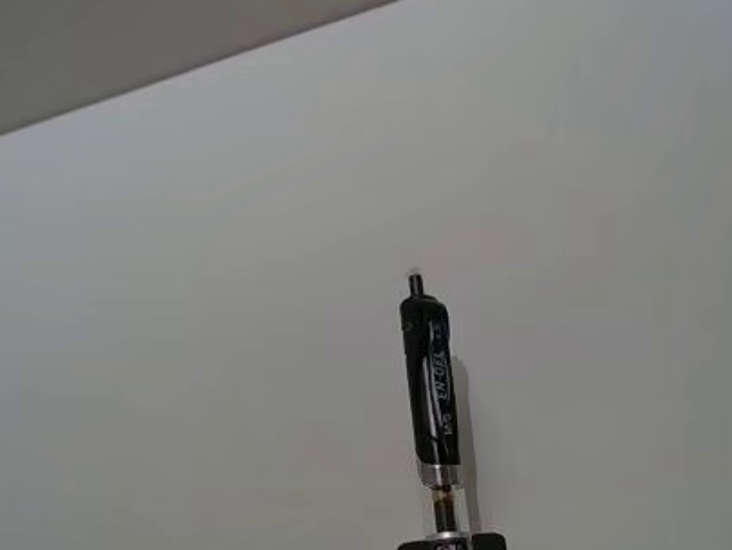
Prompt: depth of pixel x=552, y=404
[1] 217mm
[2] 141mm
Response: 1

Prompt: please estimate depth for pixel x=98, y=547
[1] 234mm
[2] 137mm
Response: 1

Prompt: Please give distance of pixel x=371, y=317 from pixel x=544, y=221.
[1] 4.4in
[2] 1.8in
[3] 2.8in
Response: 3

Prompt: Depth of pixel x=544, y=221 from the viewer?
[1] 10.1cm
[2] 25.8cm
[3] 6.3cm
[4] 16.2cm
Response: 2

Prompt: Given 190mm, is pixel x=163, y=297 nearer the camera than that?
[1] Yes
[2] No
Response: 2

